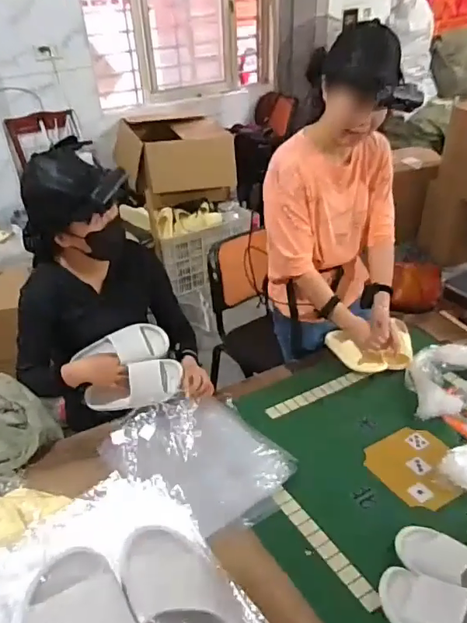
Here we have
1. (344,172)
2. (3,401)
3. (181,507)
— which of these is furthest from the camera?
(344,172)

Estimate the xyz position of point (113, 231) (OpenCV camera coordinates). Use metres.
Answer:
(-0.312, -0.201, 1.296)

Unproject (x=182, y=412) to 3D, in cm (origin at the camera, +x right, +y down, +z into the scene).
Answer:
(-13.0, 26.1, 121.4)

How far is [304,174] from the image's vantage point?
4.544 ft

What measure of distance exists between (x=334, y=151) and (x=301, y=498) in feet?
3.10

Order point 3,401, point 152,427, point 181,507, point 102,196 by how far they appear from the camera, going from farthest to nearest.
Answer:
point 3,401 > point 152,427 > point 102,196 > point 181,507

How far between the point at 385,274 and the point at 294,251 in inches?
12.64

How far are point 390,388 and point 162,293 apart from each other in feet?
2.38

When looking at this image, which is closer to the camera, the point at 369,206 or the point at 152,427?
the point at 152,427

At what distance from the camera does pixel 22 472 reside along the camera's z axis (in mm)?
1131

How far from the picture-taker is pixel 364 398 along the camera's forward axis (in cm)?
137.8

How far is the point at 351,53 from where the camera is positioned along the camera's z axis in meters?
1.27

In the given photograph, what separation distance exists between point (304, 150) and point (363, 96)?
7.32 inches

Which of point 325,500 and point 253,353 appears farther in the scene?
point 253,353

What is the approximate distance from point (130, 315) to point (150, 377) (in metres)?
0.23

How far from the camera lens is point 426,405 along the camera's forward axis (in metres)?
1.32

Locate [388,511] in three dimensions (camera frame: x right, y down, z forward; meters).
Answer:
(0.345, 0.446, 1.024)

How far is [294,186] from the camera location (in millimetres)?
1364

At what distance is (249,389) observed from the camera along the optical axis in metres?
1.46

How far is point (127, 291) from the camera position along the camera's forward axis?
1368 mm

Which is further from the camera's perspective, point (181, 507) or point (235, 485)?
point (235, 485)

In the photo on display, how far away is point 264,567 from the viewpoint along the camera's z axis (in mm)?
915

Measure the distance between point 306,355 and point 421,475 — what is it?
58.7 centimetres
